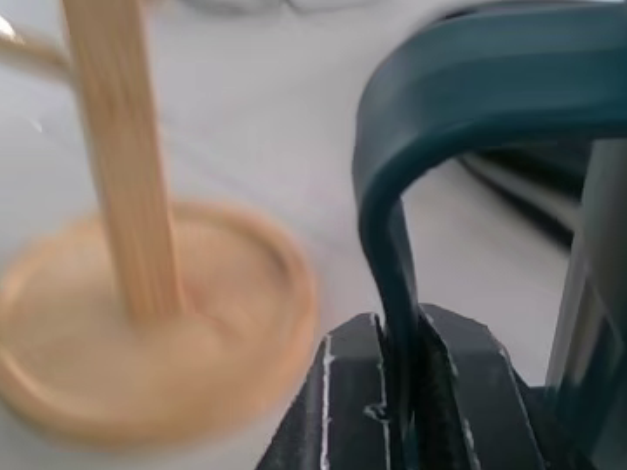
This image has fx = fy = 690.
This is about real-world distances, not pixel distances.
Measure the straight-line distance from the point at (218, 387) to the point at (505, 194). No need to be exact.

My estimate is 17 cm.

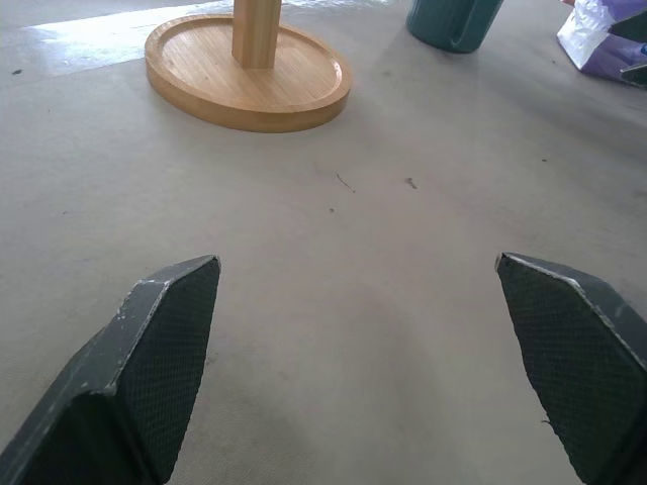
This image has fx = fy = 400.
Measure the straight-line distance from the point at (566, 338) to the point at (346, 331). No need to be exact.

My estimate is 7 cm.

